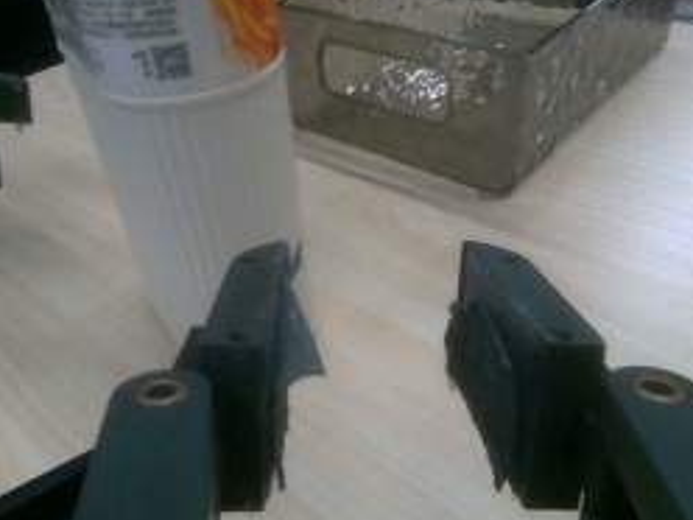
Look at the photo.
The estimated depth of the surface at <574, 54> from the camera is 11.9 inches.
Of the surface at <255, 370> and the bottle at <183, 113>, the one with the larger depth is the bottle at <183, 113>.
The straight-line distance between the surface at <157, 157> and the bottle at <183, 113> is 0.7 inches.
